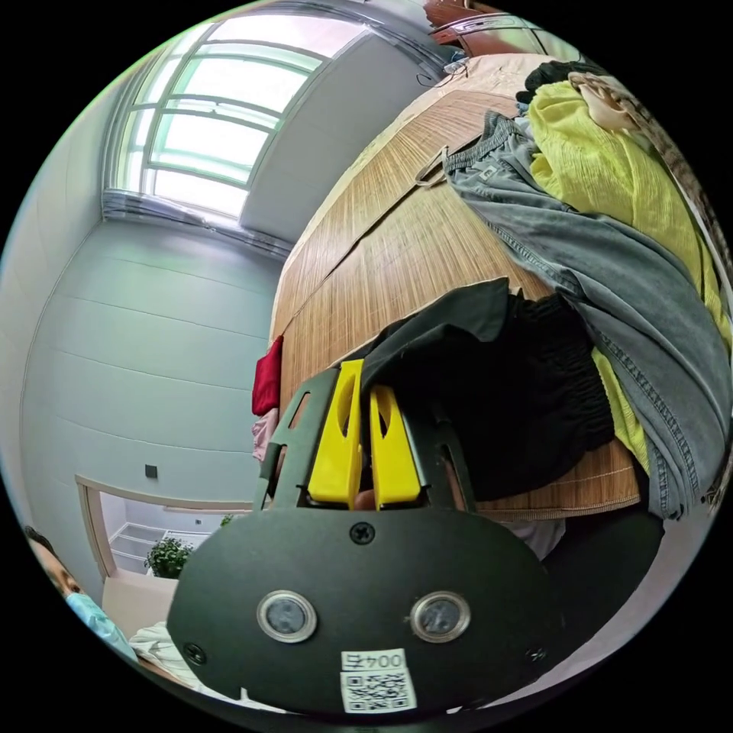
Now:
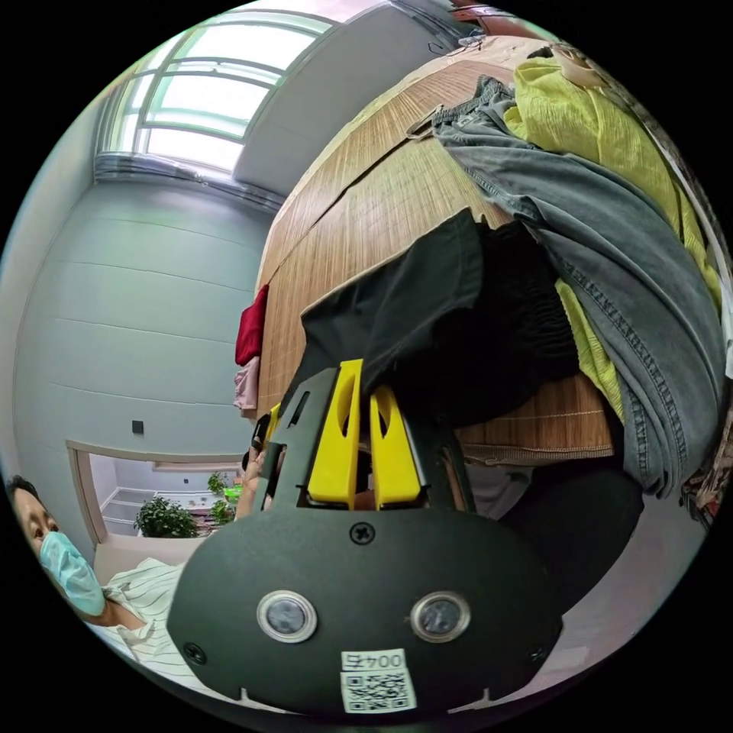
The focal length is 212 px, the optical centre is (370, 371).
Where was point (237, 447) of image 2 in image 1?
[254, 495]
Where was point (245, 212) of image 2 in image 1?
[254, 259]
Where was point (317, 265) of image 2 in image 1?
[335, 320]
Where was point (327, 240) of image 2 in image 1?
[344, 294]
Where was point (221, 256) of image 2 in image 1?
[232, 303]
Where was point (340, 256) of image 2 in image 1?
[360, 312]
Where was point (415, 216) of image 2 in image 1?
[438, 272]
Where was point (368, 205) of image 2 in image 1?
[385, 258]
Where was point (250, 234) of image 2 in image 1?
[260, 282]
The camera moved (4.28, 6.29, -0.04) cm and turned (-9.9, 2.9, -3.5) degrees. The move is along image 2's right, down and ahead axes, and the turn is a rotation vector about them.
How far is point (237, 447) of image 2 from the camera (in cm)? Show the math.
Match in image 1: (254, 495)
Lens distortion: too large to triangulate
Depth by eye: about 167.7 cm
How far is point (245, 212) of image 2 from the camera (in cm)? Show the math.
Match in image 1: (254, 259)
Lens distortion: too large to triangulate
Depth by eye: about 186.4 cm
